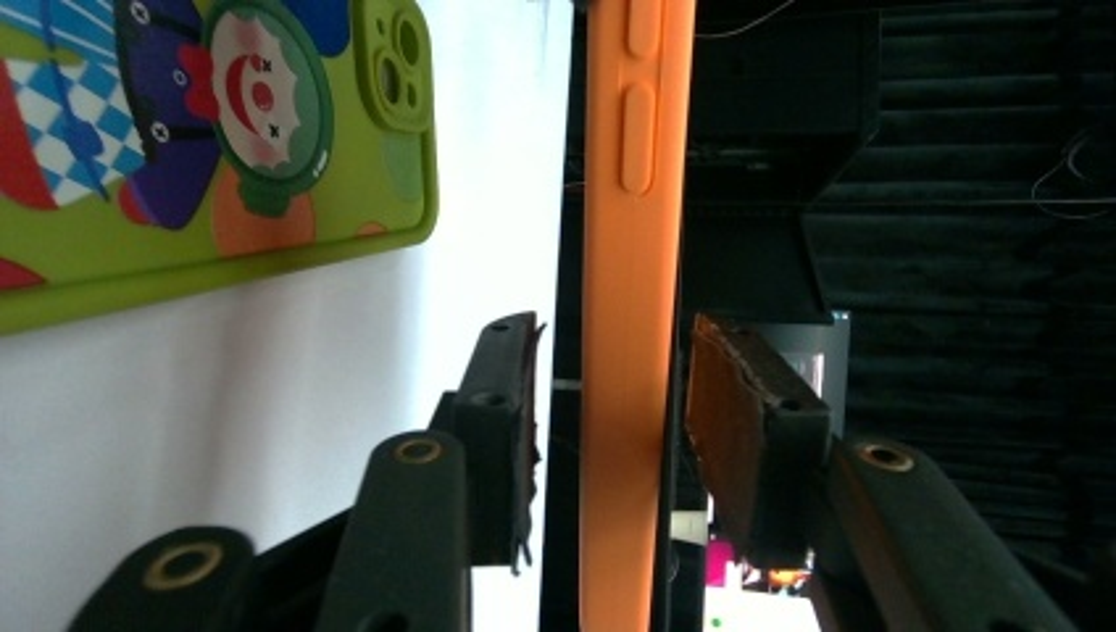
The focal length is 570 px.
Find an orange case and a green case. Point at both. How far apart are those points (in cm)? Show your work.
Orange case: at (635, 264), depth ≈ 9.2 cm
Green case: at (225, 146), depth ≈ 10.6 cm
Difference across the image ≈ 7.8 cm
Depth difference = 10.6 - 9.2 = 1.4 cm
Total distance = √(difference across the image² + depth difference²) = √(7.8² + 1.4²) = 7.9 cm
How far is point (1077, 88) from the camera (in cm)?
160.0
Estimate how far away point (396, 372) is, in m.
0.20
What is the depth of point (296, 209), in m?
0.13
